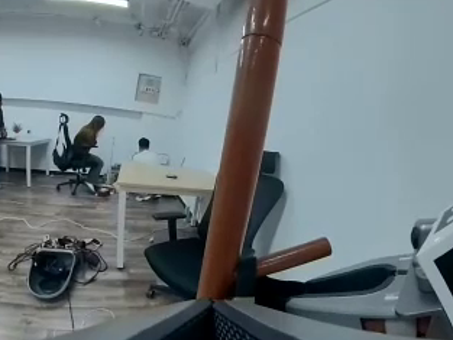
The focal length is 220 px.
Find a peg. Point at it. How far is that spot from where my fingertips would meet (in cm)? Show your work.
Where the fingertips would meet: at (229, 295), depth: about 11.0 cm
Peg: at (298, 258), depth: about 17.2 cm
Forward = object depth - fingertip depth = 17.2 - 11.0 = 6.2 cm
Right of the fingertips: about 6.3 cm
Down from the fingertips: about 0.0 cm
Distance = sqrt(forward^2 + right^2 + down^2) = sqrt(6.2^2 + 6.3^2 + 0.0^2) = 8.8 cm
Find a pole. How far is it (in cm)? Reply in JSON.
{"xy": [255, 74], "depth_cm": 14.2}
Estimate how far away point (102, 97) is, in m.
3.806
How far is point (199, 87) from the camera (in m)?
3.297
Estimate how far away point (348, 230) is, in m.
0.935
